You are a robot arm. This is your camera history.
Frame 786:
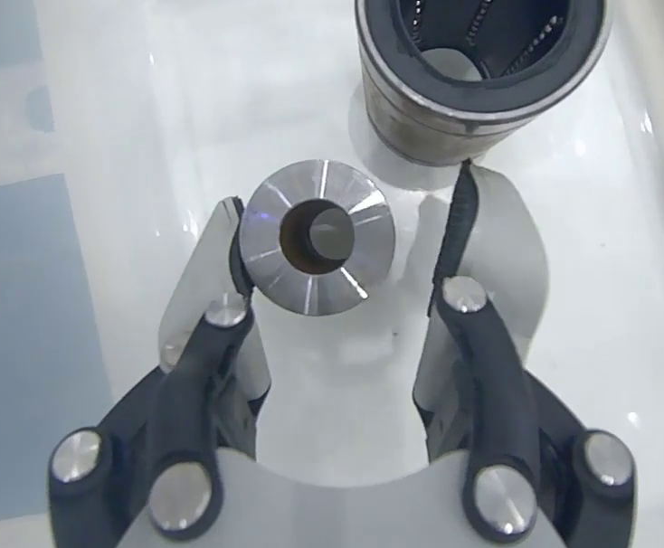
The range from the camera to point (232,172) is 15.7 centimeters.
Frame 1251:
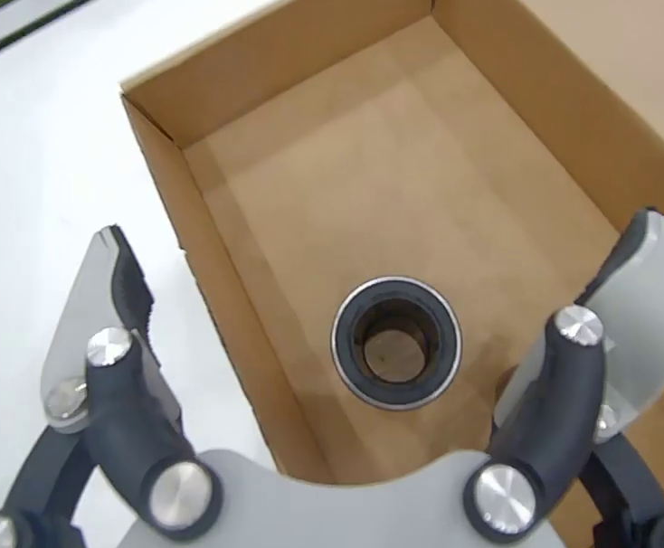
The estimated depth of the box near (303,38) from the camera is 24.7 centimeters.
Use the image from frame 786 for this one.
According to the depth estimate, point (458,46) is 13.1 centimeters from the camera.
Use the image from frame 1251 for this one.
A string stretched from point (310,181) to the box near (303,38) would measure 8.8 centimeters.
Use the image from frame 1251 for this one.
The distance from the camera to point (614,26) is 20.4 centimeters.
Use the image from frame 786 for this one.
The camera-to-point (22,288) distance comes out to 17.2 centimeters.
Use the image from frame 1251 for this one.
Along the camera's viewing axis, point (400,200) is 25.2 centimeters out.
